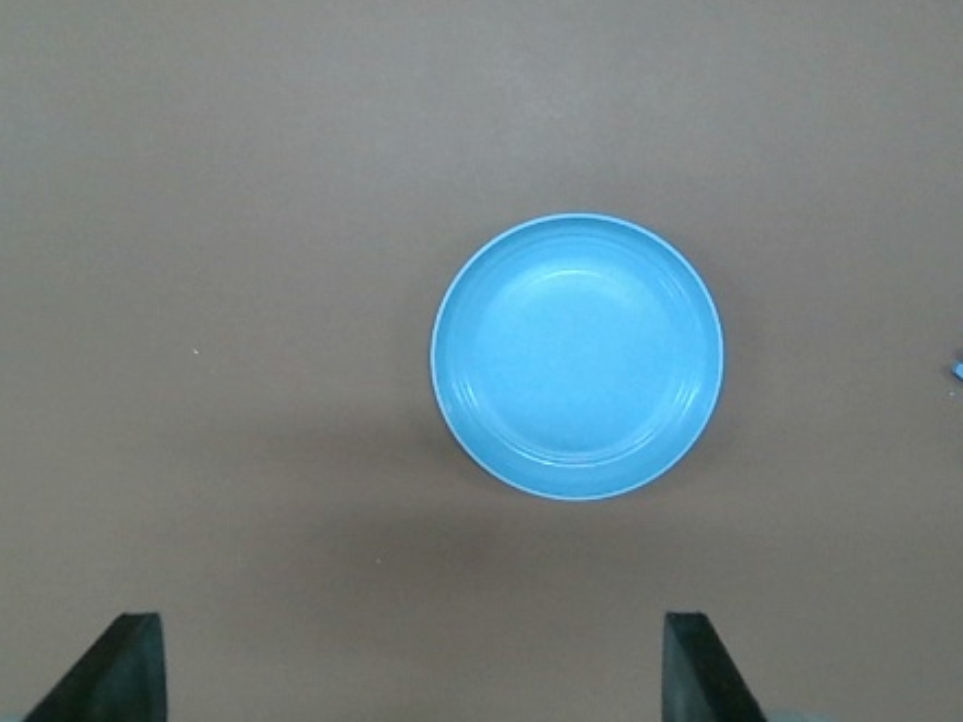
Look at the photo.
fingers to the blue plate at (575,358) forward along the tool axis	42.8 cm
lateral gap from the jaws to the blue plate at (575,358)	Right 8.3 cm
